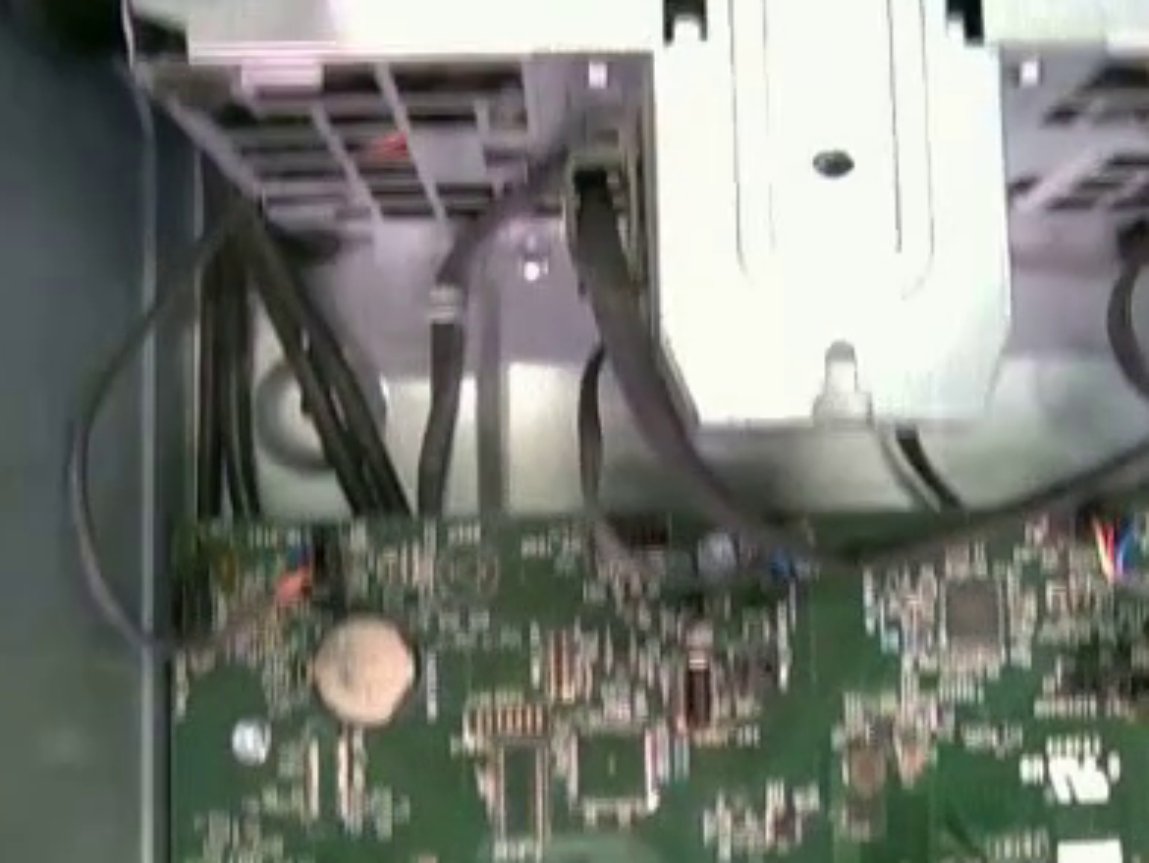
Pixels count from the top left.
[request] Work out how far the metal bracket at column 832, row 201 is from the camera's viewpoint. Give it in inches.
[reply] 6.3
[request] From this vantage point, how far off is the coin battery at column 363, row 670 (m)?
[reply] 0.230
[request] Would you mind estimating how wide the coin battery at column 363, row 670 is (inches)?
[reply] 0.8
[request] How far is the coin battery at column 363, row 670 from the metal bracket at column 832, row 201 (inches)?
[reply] 5.1
